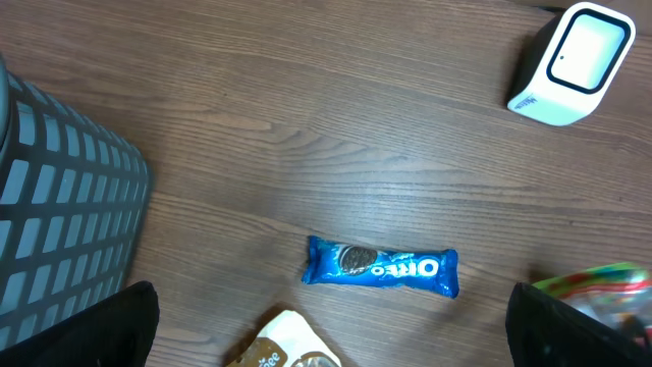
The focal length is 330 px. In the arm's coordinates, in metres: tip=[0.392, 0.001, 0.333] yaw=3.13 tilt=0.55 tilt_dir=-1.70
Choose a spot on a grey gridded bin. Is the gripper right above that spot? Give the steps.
Grey gridded bin: at (75, 174)
Going straight down, the gripper lands at: (307, 232)
Error right in the picture ~ -0.174 m
Error up in the picture ~ 0.051 m
Picture right, in the arm's axes = (cos(yaw), sin(yaw)) = (cos(3.13), sin(3.13)) = (-1.000, 0.012)
Picture up, in the arm's axes = (-sin(yaw), cos(yaw)) = (-0.012, -1.000)
Move = error right * picture right + error up * picture up = -0.174 * (-1.000, 0.012) + 0.051 * (-0.012, -1.000) = (0.173, -0.053) m
Target = tip + move = (0.392, 0.001) + (0.173, -0.053) = (0.565, -0.052) m
Distance to move = sqrt(0.173**2 + (-0.053)**2) = 0.181 m
Lined up (within 0.02 m)? 0.181 >= 0.02, so no
